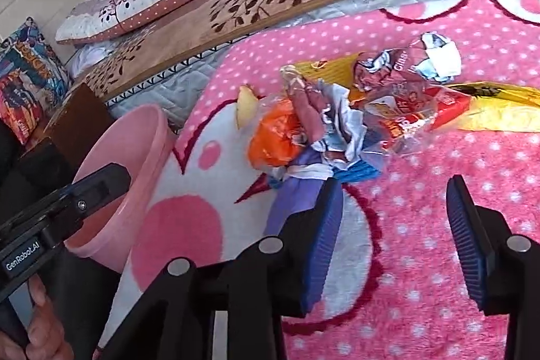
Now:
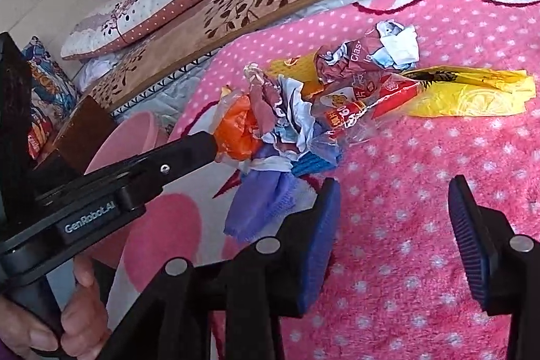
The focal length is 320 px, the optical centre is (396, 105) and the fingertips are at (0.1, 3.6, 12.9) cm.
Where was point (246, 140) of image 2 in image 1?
[285, 146]
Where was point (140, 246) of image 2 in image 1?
[148, 247]
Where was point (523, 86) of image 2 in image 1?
out of view
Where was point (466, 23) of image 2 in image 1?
[498, 39]
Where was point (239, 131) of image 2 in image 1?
[277, 136]
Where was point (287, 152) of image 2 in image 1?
[334, 161]
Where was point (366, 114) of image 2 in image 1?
[424, 126]
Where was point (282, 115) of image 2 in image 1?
[328, 122]
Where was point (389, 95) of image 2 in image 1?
[446, 108]
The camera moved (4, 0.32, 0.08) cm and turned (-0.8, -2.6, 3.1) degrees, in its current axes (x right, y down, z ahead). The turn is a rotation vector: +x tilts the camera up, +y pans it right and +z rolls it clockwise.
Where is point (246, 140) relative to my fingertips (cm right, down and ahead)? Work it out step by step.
In image 1: (285, 146)
Lens distortion: too large to triangulate
Depth by eye ≈ 19.8 cm
Right of the camera ≈ -10.1 cm
Down from the camera ≈ 2.4 cm
Offset = (right, down, depth) - fingertips = (-10.1, 2.4, 19.8) - (0.1, 3.6, 12.9) = (-10.2, -1.2, 6.9) cm
Is that point where the fingertips would close? no
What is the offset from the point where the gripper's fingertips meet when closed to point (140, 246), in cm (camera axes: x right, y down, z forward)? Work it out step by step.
In image 1: (148, 247)
Lens distortion: too large to triangulate
Depth by eye ≈ 20.4 cm
Right of the camera ≈ -23.8 cm
Down from the camera ≈ 13.1 cm
Offset = (right, down, depth) - fingertips = (-23.8, 13.1, 20.4) - (0.1, 3.6, 12.9) = (-23.9, 9.5, 7.5) cm
Is that point where the fingertips would close? no
